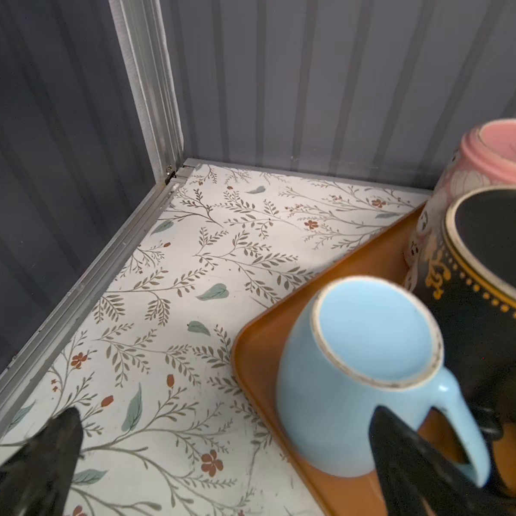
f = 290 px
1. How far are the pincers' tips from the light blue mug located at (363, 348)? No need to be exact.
The gap from the gripper tips to the light blue mug located at (363, 348) is around 0.08 metres.
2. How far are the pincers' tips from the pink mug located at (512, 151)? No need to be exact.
The gap from the gripper tips to the pink mug located at (512, 151) is around 0.26 metres.
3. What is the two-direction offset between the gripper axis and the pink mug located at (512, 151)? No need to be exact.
The in-plane displacement from the gripper axis to the pink mug located at (512, 151) amounts to 0.21 metres right and 0.06 metres up.
